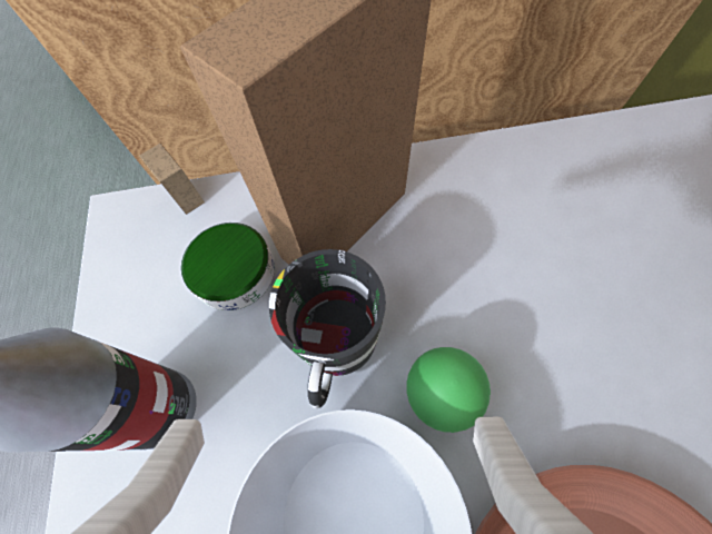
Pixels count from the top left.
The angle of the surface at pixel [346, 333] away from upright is 90 deg.
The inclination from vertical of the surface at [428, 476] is 15 deg.
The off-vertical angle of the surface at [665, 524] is 54 deg.
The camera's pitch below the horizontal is 65 deg.
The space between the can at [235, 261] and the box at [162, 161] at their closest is 5 cm.
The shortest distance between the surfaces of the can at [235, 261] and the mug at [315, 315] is 5 cm.
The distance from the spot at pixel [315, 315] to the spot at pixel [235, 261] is 9 cm.
